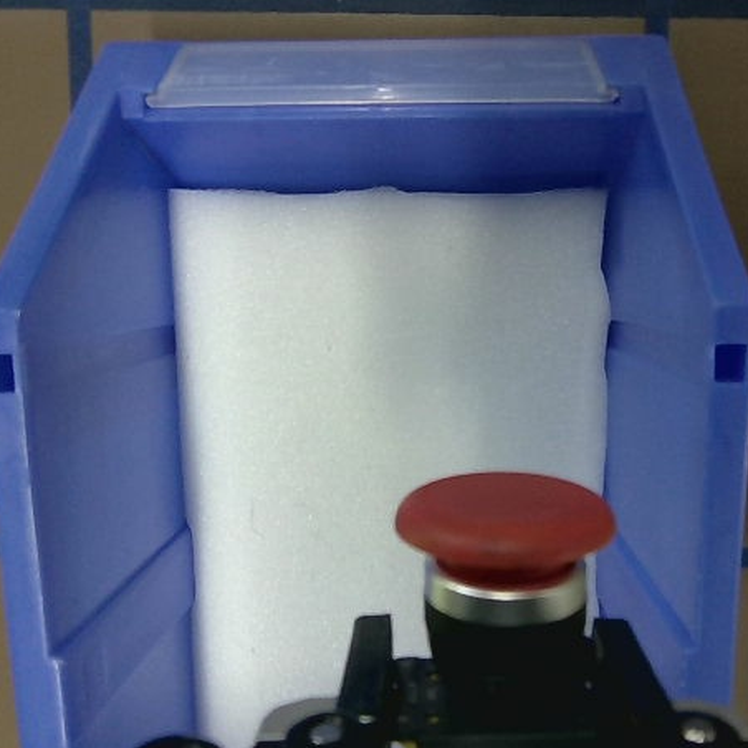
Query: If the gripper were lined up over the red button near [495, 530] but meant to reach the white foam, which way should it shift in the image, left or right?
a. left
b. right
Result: a.
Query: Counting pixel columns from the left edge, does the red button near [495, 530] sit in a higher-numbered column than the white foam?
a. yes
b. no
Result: a.
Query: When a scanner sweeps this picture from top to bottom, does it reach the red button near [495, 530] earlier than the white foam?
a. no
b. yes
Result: a.
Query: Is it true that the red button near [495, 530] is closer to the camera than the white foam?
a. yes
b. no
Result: a.
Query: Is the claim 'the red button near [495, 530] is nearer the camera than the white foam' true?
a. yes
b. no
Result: a.
